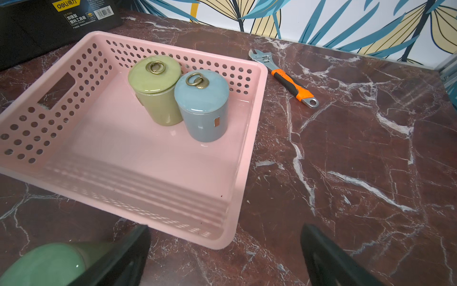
<question>Horizontal and vertical move so the jaws point at the blue-grey canister at (202, 87)?</question>
<answer>Left 3.2 cm, up 5.0 cm.</answer>
<question>Which side would I find the green canister at (154, 74) on relative to my fingers, left or right?</question>
<answer>Left.</answer>
<question>From the tips of the fingers, how far forward along the approach axis is the pink basket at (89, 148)?</question>
<answer>18.6 cm.</answer>
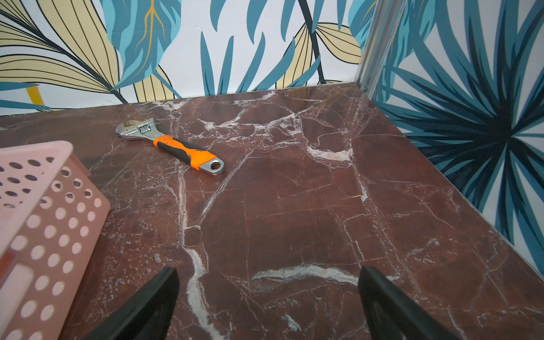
<question>Which side would I find the wrench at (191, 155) on relative to my fingers, left or right?</question>
<answer>Left.</answer>
<question>From the tips of the fingers, how far forward along the approach axis is the wrench?</question>
<answer>17.2 cm.</answer>
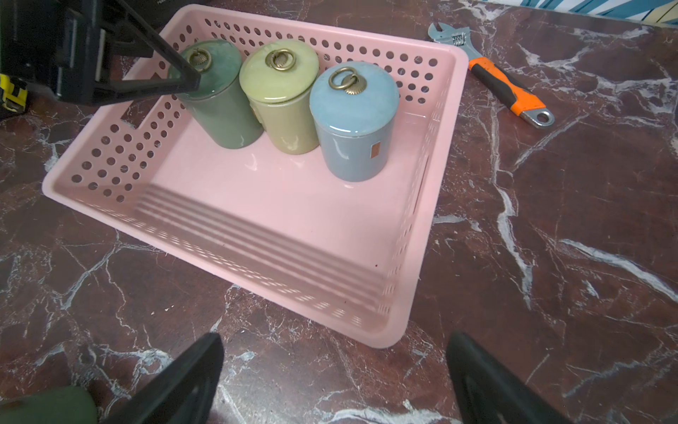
<question>Which side would I find the pink basket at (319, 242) on relative to my fingers, left or right?</question>
<answer>Left.</answer>
<question>From the tips of the fingers, how far forward along the approach axis is the pink basket?</question>
<answer>15.4 cm.</answer>
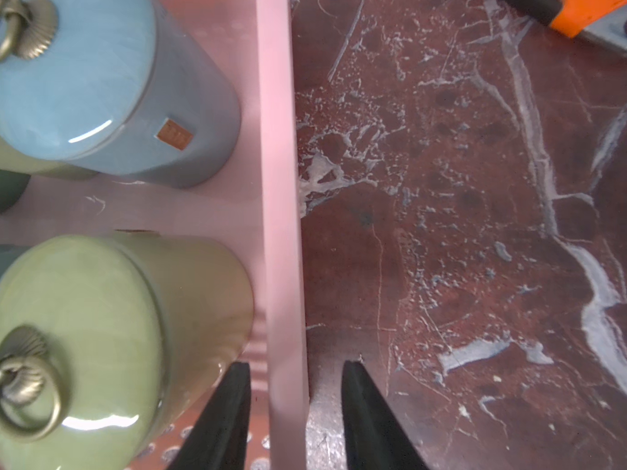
<question>Which side would I find the tea canister at (106, 93) on relative to my fingers, left or right?</question>
<answer>Left.</answer>
<question>From the tips of the fingers, how far forward along the approach axis is the tea canister at (106, 93)?</question>
<answer>4.5 cm.</answer>
